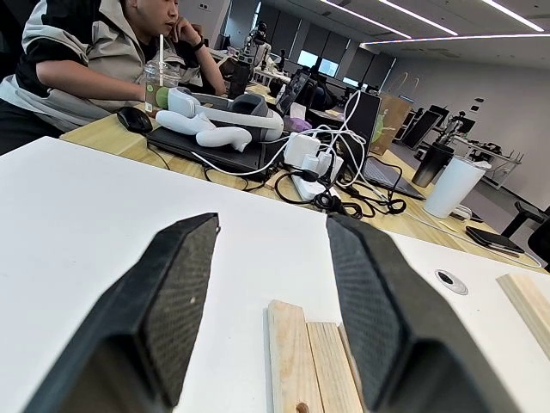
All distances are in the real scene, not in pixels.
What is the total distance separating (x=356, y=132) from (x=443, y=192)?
305 millimetres

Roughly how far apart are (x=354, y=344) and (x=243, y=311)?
0.218 m

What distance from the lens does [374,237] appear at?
72mm

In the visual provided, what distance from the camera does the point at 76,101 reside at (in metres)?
0.774

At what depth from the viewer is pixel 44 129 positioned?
78.4cm

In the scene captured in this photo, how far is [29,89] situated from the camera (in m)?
0.745

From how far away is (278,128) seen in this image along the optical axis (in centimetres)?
69.4

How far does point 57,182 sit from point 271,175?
0.389 m

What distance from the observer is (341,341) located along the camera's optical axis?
0.861ft

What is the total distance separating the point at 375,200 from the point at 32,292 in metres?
0.700

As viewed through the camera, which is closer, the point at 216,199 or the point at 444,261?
the point at 216,199

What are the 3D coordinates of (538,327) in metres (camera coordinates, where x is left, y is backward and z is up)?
(-0.429, -0.416, -0.185)

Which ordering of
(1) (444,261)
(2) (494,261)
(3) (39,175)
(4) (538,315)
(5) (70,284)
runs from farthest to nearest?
(2) (494,261) → (1) (444,261) → (4) (538,315) → (3) (39,175) → (5) (70,284)

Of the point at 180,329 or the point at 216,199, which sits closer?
the point at 180,329

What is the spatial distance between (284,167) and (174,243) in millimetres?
641

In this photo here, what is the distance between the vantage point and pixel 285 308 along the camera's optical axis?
0.887 ft

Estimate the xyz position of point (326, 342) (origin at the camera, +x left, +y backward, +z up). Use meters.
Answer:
(-0.051, -0.252, -0.124)

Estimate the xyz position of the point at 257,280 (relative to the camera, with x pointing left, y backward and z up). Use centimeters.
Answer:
(2.0, -31.7, -8.1)

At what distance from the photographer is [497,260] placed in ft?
2.112

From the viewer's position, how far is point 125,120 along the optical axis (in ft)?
1.859

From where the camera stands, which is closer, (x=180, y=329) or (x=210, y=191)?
(x=180, y=329)

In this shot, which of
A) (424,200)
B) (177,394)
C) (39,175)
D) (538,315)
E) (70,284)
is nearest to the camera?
(177,394)

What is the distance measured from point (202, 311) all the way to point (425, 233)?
27.03 inches
